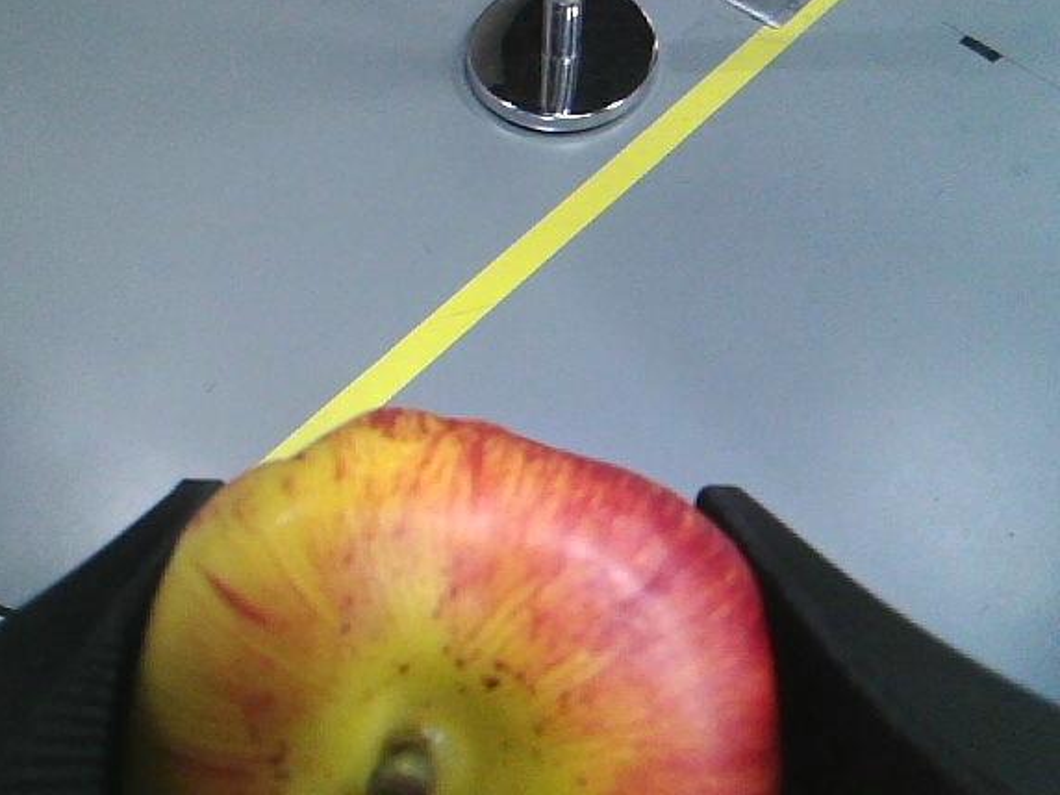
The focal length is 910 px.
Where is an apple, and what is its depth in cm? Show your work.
Pixel: (427, 605)
Edges: (154, 602), (760, 602)
Span in pixels = 760 - 154 = 606 px
Actual span ≈ 6.4 cm
Depth = focal length × actual span / span in pixels = 910 × 6.4 / 606 = 9.6 cm
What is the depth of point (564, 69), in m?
1.466
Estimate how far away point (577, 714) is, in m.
0.089
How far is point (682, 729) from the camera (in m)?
0.089
